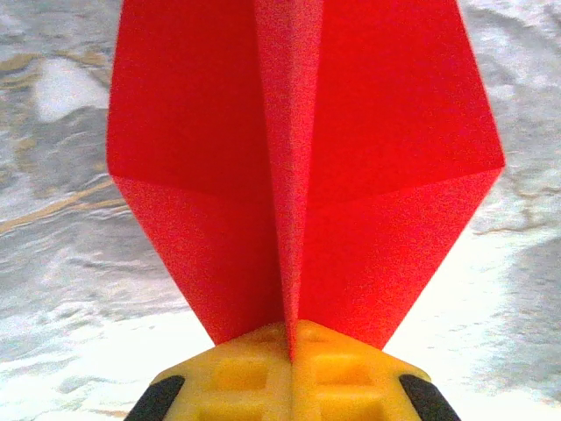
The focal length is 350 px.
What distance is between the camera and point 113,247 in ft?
0.377

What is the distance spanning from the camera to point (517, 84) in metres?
0.146

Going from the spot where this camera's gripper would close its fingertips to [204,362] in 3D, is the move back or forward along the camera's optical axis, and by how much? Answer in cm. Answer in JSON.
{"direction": "back", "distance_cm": 2.6}

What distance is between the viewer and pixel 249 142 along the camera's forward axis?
0.231 feet

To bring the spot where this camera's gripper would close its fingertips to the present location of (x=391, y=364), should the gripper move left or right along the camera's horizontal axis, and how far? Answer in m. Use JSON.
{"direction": "right", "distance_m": 0.019}

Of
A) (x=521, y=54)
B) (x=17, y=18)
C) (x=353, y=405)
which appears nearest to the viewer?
(x=353, y=405)

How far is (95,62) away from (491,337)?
0.202m

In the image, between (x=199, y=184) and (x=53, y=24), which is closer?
(x=199, y=184)

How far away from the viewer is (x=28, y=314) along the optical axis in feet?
0.366

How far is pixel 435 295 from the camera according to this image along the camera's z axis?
0.153 meters

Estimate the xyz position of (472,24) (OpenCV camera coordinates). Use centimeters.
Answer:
(7.5, -7.5, 13.6)

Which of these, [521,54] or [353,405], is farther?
[521,54]

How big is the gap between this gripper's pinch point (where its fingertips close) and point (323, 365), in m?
0.025

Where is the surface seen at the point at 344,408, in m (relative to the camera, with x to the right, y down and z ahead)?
(0.010, 0.034, 0.059)

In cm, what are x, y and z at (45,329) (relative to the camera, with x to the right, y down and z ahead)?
(-8.0, 4.0, 11.4)

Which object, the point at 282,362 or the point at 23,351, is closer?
the point at 282,362

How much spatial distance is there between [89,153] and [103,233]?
0.027 meters

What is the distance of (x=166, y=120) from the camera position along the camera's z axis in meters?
0.071

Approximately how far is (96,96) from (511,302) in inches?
7.74

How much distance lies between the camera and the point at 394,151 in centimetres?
7.2

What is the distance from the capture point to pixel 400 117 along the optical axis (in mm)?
72

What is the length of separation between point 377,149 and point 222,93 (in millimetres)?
34

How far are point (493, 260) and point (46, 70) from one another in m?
0.189

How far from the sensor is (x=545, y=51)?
0.147 metres

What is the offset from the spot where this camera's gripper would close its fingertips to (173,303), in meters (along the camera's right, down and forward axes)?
(-0.041, -0.002, 0.030)

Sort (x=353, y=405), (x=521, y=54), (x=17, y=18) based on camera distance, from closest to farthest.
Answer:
(x=353, y=405), (x=17, y=18), (x=521, y=54)

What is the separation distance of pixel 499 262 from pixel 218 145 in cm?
15.0
